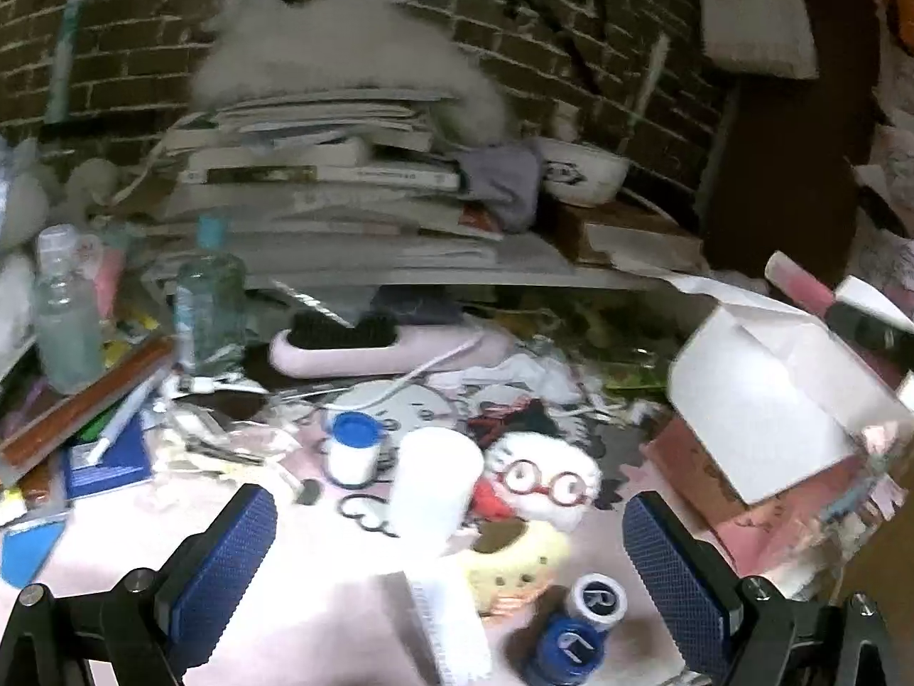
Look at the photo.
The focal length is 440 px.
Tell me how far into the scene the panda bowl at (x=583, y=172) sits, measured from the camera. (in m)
About 0.389 m
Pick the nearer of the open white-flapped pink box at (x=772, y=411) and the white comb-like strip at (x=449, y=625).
The white comb-like strip
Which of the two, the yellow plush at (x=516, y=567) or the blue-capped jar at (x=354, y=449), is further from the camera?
The blue-capped jar
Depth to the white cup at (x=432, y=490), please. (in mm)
About 195 mm
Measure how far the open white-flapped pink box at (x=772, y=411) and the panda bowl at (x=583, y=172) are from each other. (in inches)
About 11.7 in
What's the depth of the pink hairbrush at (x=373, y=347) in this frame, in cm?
About 31.6 cm
